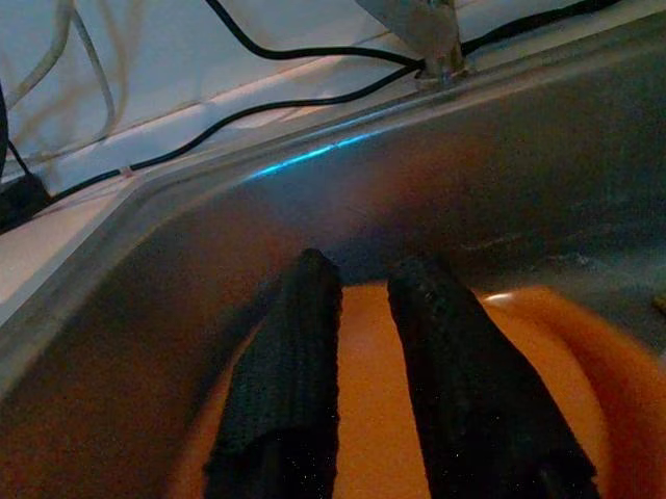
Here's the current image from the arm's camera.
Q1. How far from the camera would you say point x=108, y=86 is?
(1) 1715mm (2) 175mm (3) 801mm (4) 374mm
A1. 4

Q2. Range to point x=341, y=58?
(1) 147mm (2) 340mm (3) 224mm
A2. 2

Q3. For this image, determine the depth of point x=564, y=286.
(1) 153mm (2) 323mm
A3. 2

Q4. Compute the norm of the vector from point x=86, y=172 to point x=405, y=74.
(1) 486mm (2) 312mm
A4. 2

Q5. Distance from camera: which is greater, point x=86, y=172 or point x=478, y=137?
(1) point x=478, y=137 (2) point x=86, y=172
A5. 2

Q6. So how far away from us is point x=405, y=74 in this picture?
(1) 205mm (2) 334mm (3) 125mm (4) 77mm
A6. 2

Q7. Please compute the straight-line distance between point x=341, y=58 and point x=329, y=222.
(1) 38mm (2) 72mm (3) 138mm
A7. 3

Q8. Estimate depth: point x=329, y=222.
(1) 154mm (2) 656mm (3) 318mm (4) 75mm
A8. 3

